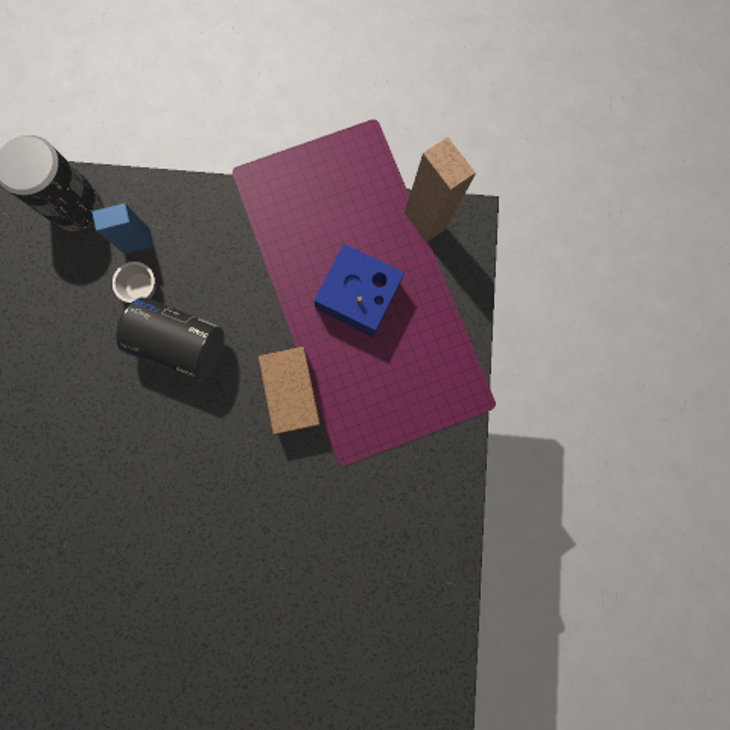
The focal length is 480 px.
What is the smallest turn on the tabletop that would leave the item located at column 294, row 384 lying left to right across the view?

78 deg

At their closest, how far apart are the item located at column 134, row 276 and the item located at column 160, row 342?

0.8 cm

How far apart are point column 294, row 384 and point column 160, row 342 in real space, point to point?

16.4 cm

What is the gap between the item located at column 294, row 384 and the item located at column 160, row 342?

5.4 cm

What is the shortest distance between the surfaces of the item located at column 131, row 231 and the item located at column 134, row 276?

2.4 cm

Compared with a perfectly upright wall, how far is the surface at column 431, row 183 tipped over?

0 deg

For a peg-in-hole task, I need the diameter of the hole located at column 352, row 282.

2.2 cm

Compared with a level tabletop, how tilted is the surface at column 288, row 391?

0 deg

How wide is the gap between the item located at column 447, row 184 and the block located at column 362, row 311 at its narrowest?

6.7 cm

